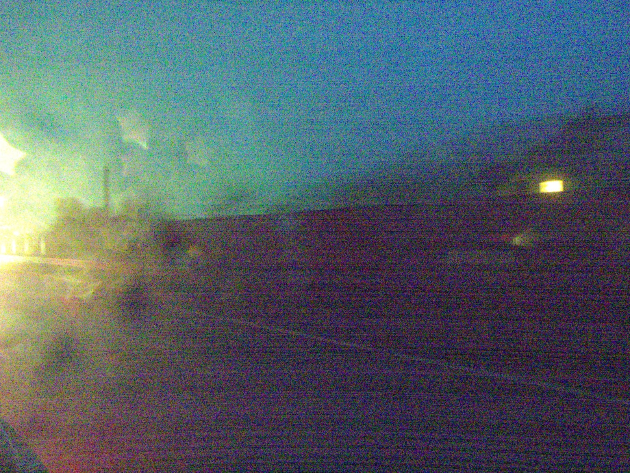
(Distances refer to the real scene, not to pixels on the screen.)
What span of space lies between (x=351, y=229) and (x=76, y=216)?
16.4 meters

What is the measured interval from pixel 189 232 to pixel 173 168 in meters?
9.68

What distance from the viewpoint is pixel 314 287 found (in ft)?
24.9

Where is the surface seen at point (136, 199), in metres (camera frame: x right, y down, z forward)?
(-6.63, -1.33, 14.55)

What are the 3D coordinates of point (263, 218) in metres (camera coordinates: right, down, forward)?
(-1.33, -0.46, 10.12)

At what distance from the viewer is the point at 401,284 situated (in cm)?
634

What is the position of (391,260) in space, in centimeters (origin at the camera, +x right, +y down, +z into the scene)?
(151, 46, 771)

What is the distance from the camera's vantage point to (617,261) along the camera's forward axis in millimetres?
5359

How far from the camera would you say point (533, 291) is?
6002 mm

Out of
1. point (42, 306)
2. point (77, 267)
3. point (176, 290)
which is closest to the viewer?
point (42, 306)

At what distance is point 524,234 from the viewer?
20.1 ft

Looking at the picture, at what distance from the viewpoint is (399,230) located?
7555 millimetres

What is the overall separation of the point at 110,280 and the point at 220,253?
5.62 metres

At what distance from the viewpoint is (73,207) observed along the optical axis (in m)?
19.0

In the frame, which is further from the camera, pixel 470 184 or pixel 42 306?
pixel 470 184

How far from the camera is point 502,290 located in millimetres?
5337

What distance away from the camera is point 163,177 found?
9.92 feet

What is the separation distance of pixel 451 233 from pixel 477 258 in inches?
23.6

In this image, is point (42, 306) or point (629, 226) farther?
point (42, 306)

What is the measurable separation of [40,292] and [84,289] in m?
1.21

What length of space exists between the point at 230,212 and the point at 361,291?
17.3 feet

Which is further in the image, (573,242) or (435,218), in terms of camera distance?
(435,218)

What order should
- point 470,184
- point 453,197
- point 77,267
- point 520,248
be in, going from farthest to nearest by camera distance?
point 470,184, point 77,267, point 453,197, point 520,248
